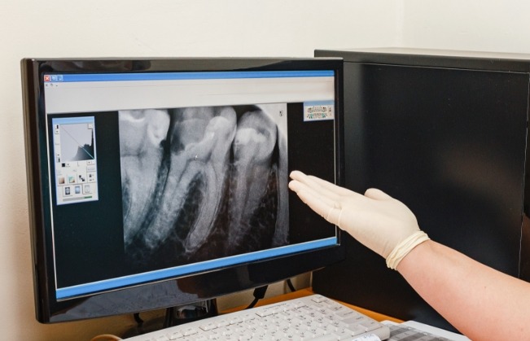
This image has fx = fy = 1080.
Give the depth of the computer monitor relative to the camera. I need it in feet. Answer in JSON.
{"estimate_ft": 4.6}
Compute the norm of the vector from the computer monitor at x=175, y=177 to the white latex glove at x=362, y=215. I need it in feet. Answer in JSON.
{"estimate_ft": 0.8}
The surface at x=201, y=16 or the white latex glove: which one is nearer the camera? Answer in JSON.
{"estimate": "white latex glove"}
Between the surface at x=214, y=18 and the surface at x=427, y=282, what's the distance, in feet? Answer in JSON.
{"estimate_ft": 1.8}
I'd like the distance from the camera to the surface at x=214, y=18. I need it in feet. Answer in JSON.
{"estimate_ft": 5.3}
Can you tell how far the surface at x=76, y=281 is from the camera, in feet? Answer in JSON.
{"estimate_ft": 4.4}
